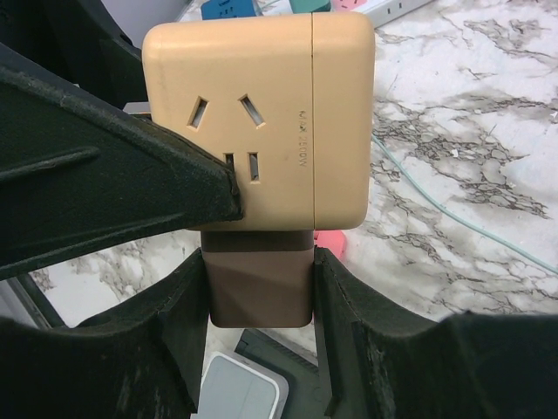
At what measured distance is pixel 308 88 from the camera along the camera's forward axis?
8.9 centimetres

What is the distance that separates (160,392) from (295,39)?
0.295 feet

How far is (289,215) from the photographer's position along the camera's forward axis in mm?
99

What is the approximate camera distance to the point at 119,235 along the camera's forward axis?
8.7cm

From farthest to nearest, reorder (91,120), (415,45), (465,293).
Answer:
1. (415,45)
2. (465,293)
3. (91,120)

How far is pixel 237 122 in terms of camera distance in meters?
0.09

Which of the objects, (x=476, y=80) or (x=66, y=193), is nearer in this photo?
(x=66, y=193)

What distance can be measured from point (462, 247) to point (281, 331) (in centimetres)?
18.0

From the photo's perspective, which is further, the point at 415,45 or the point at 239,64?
the point at 415,45

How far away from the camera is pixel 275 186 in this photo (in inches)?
3.80

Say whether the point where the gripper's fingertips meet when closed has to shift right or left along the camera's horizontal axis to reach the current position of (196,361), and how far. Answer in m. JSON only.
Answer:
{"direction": "left", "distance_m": 0.021}

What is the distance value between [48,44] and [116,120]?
96 mm

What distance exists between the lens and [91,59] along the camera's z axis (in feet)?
0.47

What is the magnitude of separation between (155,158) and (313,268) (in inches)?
2.76

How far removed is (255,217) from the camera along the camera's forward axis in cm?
10.0

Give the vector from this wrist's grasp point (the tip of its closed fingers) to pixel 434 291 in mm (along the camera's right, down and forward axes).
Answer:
(136, 49, 140)

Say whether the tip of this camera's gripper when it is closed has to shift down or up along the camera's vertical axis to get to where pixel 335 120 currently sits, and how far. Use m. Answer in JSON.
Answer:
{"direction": "up", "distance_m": 0.044}

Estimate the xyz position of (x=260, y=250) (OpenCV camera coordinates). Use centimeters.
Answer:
(-0.7, 1.4, 12.0)

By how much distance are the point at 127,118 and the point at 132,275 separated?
0.38 metres

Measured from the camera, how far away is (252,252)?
4.71 inches

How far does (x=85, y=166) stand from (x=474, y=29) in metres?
0.41

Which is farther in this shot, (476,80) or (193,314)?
(476,80)

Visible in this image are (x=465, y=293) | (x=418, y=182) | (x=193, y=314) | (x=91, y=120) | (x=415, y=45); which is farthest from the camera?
(x=415, y=45)

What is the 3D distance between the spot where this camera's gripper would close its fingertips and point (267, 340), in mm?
190

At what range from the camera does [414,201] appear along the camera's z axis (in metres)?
0.32

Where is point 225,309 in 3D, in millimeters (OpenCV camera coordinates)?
(-21, 36, 126)

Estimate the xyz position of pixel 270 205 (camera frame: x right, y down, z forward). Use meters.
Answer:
(-0.003, -0.002, 0.098)
